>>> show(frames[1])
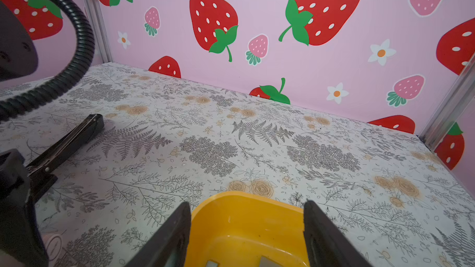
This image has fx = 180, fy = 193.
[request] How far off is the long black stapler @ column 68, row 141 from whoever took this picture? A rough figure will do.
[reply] Looks like 301 mm.
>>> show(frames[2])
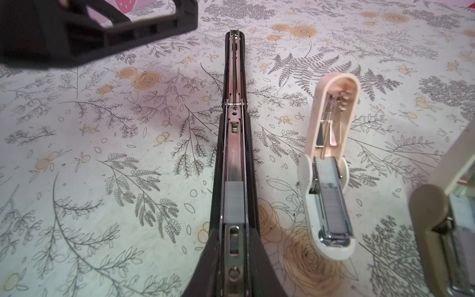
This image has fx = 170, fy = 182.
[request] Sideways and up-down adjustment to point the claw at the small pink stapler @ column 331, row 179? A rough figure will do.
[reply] 70 mm to the right and 13 mm up in the gripper's own frame.
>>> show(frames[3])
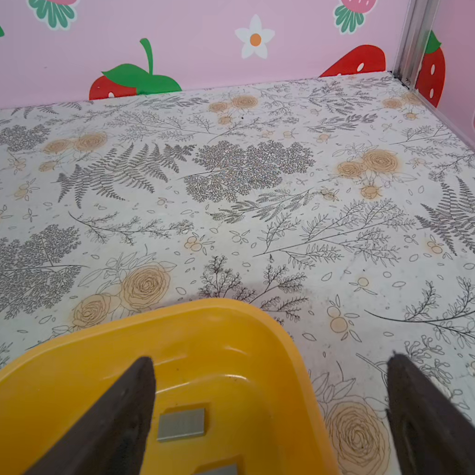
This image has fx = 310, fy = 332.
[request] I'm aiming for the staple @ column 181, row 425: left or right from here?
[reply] I'd say left.
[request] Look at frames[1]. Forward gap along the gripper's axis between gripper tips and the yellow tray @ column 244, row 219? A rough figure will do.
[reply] 73 mm more.
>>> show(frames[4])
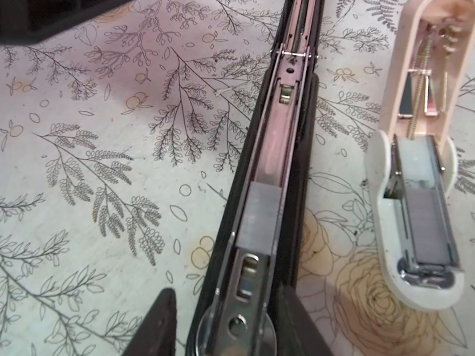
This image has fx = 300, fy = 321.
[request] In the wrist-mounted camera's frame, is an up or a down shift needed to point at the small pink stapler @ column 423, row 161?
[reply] In the picture, up.
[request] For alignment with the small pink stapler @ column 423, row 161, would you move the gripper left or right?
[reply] For the small pink stapler @ column 423, row 161, it's right.
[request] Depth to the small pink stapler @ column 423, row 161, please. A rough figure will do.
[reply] 124 mm from the camera.
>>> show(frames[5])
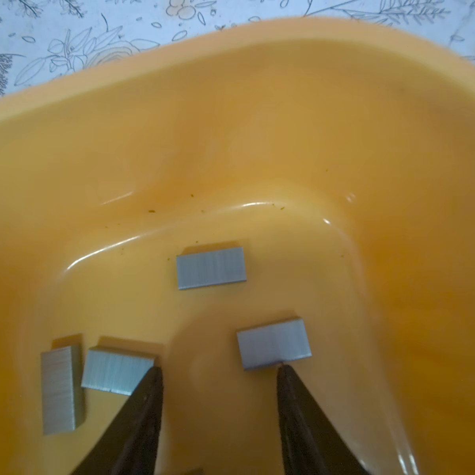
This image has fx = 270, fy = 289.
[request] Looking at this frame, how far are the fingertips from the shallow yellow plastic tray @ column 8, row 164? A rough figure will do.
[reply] roughly 88 mm
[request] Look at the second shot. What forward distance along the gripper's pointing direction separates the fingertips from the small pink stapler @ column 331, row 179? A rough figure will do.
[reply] I'd say 32 mm.
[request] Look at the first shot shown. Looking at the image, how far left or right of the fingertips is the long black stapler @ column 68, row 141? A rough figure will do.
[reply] I'd say 305 mm to the left.
